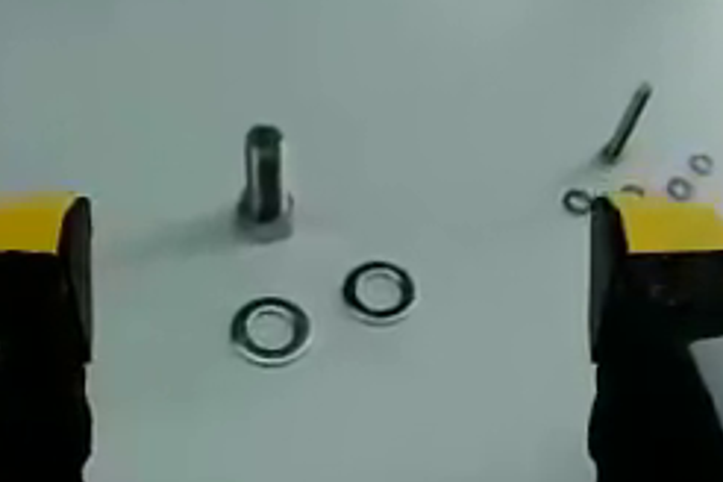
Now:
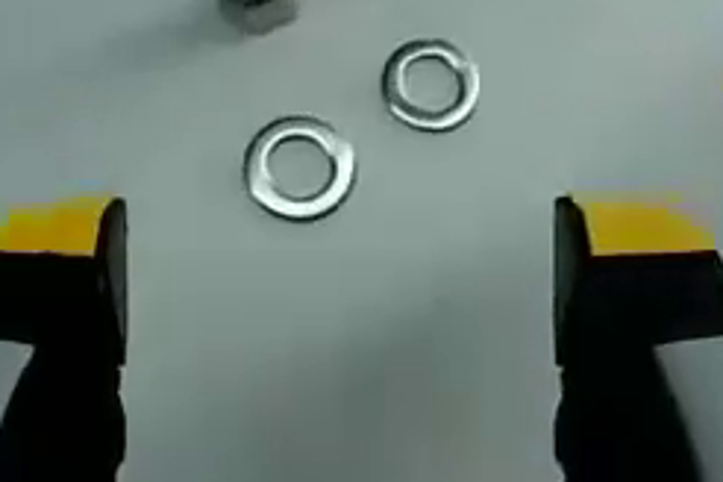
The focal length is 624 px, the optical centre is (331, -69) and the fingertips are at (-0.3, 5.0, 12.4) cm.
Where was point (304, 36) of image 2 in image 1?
[293, 249]
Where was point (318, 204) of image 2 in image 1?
[284, 358]
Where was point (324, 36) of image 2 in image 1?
[307, 250]
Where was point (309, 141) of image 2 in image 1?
[281, 316]
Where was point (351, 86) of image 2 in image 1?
[321, 286]
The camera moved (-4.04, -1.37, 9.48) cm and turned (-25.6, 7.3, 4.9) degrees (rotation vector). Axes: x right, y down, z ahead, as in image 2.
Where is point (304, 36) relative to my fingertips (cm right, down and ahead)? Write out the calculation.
Match in image 1: (293, 249)
Lens distortion: too large to triangulate
Depth ~ 22.6 cm
Right of the camera = (x - centre x) * depth / focal length = (304 - 331) * 22.6 / 624 = -1.0 cm
Down from the camera = (y - centre y) * depth / focal length = (36 - (-69)) * 22.6 / 624 = 3.8 cm
Offset = (right, down, depth) - fingertips = (-1.0, 3.8, 22.6) - (-0.3, 5.0, 12.4) = (-0.7, -1.2, 10.2) cm
Between the fingers? no
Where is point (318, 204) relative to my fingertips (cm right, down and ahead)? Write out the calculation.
Match in image 1: (284, 358)
Lens distortion: too large to triangulate
Depth ~ 19.0 cm
Right of the camera ~ -0.4 cm
Down from the camera ~ 8.9 cm
Offset = (right, down, depth) - fingertips = (-0.4, 8.9, 19.0) - (-0.3, 5.0, 12.4) = (-0.1, 3.9, 6.6) cm
Between the fingers? no
